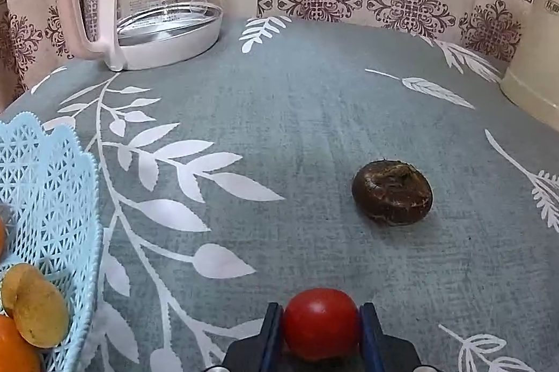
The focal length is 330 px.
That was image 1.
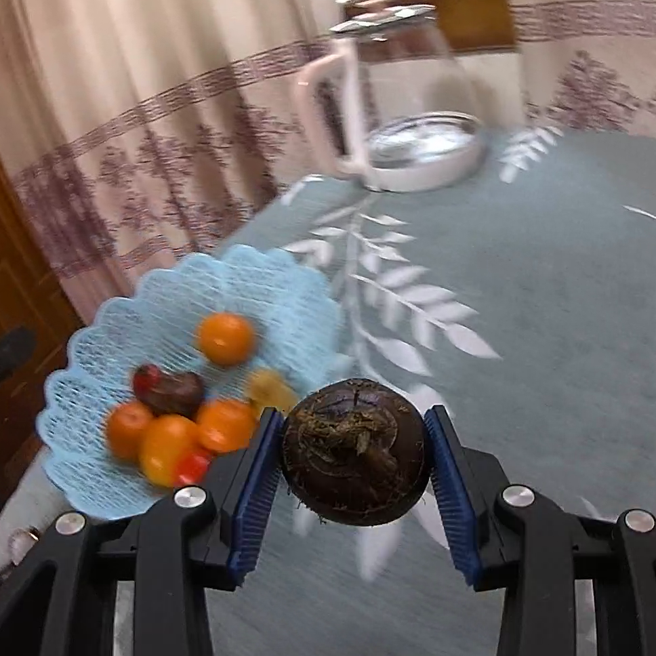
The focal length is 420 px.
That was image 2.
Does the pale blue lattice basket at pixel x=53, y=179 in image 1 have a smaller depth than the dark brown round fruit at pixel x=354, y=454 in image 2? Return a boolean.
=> false
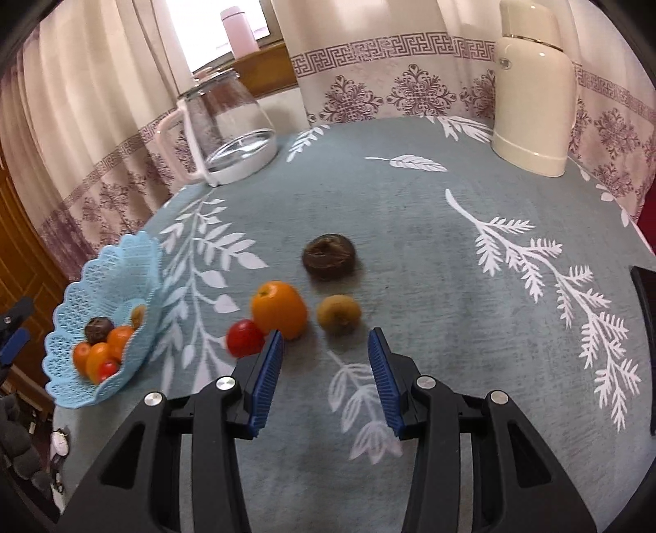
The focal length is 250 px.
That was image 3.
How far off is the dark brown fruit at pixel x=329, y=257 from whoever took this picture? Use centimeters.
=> 18.4
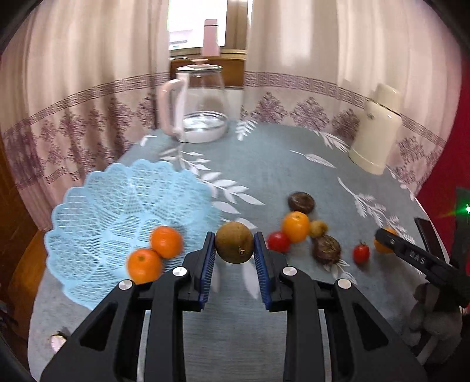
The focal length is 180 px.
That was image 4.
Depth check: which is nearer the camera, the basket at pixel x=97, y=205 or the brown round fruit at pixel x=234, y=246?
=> brown round fruit
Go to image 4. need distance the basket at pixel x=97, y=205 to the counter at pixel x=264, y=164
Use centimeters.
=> 30.8
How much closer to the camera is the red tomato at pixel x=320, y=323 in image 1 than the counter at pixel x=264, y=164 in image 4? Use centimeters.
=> 24.7
